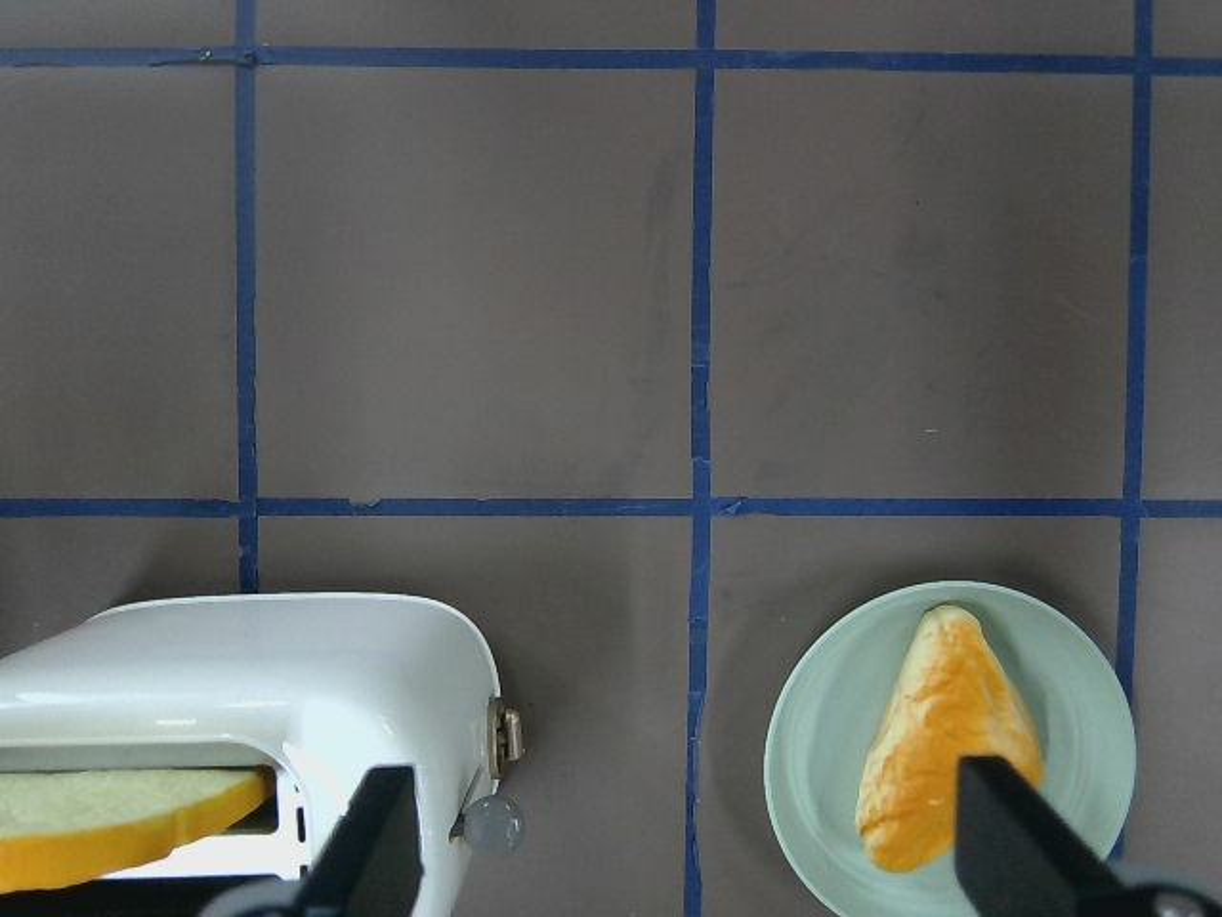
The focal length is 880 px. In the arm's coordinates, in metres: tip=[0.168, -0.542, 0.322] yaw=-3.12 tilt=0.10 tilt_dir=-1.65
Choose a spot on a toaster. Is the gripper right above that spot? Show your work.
Toaster: pixel (230, 707)
Where the gripper would land: (634, 568)
Error right in the picture ≈ -0.152 m
Error up in the picture ≈ -0.029 m
Picture right, in the arm's axes = (cos(yaw), sin(yaw)) = (cos(-3.12), sin(-3.12)) = (-1.000, -0.022)
Picture up, in the arm's axes = (-sin(yaw), cos(yaw)) = (0.022, -1.000)
Move = error right × picture right + error up × picture up = -0.152 × (-1.000, -0.022) + (-0.029) × (0.022, -1.000) = (0.151, 0.032) m
New position = tip + move = (0.168, -0.542) + (0.151, 0.032) = (0.319, -0.510) m
Length of the move = √(0.151² + 0.032²) = 0.154 m
Lined up (within 0.02 m)? 0.154 ≥ 0.02, so no
